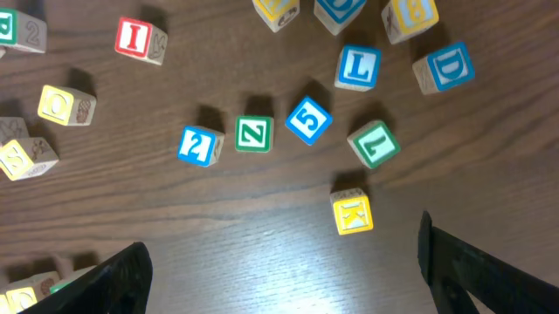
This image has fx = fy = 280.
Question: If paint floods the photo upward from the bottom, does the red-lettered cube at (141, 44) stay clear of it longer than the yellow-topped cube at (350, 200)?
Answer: yes

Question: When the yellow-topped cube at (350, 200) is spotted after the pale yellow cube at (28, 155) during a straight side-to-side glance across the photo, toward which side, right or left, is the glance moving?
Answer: right

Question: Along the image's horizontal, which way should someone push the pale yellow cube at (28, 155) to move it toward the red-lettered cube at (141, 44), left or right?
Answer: right

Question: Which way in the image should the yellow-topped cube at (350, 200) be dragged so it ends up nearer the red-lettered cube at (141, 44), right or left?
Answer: left

